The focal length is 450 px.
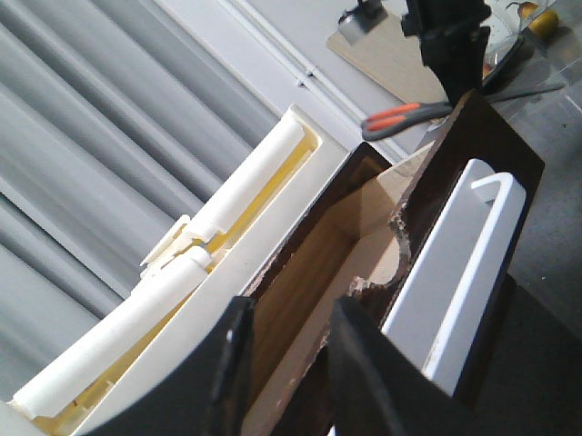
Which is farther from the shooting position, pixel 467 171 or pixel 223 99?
pixel 223 99

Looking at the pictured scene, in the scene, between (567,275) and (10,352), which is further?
(10,352)

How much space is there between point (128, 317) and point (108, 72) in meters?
0.826

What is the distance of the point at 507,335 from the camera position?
1.311 ft

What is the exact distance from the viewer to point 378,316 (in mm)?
214

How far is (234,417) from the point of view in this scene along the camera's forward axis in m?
0.088

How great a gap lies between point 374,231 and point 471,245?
0.222 meters

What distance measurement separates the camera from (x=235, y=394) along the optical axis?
88 millimetres

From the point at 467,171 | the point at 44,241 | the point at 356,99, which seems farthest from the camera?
the point at 356,99

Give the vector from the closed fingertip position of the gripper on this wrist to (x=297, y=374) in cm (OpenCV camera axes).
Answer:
(0.3, 4.1, 7.4)

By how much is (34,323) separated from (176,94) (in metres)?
0.535

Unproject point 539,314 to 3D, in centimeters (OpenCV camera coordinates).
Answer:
(21.3, 9.8, 38.8)

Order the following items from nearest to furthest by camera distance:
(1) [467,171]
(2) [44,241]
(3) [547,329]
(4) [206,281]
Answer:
(1) [467,171] < (4) [206,281] < (3) [547,329] < (2) [44,241]

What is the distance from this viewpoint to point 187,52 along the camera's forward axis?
1067 mm

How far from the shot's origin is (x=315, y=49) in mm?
1224

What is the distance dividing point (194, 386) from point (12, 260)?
31.56 inches

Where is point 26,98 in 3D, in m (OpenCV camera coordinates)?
(-0.507, -0.195, 0.868)

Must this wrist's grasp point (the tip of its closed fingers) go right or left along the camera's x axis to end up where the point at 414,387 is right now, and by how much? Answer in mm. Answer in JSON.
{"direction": "right", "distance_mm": 20}

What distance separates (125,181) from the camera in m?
0.901

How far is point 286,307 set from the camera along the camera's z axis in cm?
44.2

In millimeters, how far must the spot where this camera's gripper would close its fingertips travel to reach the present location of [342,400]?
24

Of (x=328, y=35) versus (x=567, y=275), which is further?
(x=328, y=35)

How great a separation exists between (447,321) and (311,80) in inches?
41.38

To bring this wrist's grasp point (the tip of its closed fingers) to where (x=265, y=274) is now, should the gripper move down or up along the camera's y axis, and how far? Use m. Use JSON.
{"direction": "down", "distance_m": 0.023}

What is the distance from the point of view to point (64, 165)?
833 millimetres

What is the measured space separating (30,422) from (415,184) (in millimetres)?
254

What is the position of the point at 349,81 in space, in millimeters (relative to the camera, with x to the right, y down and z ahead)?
(161, -327, 1238)
